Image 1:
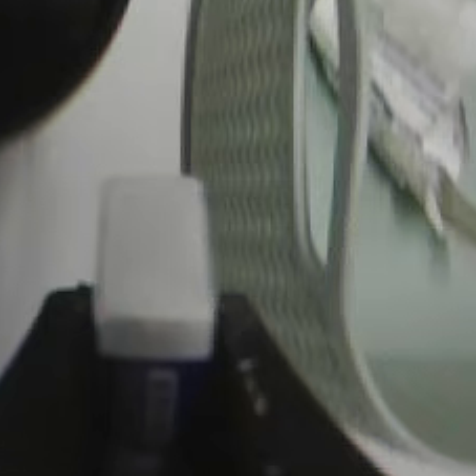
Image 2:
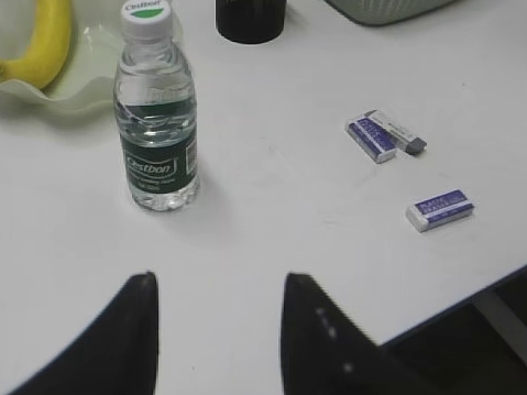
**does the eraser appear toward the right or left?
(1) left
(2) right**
(2)

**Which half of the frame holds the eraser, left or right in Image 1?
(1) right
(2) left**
(2)

